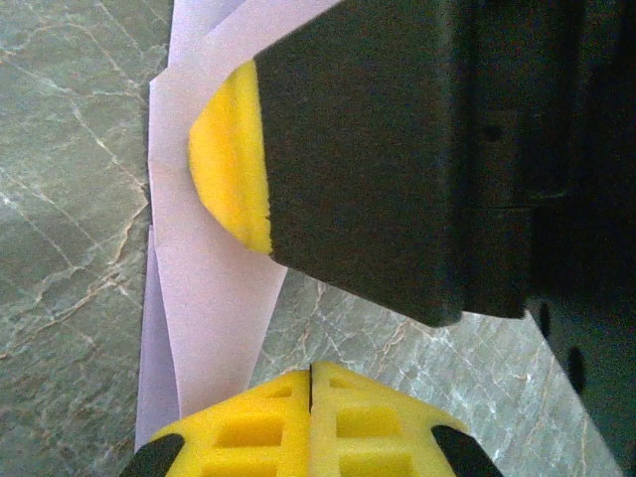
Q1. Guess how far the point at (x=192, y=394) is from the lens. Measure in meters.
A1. It's roughly 0.096 m from the lens.

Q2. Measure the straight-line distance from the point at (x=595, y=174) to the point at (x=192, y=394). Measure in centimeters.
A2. It's about 9.4 cm.

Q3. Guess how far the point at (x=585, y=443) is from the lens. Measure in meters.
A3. Maybe 0.237 m.

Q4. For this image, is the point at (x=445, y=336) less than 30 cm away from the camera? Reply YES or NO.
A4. YES

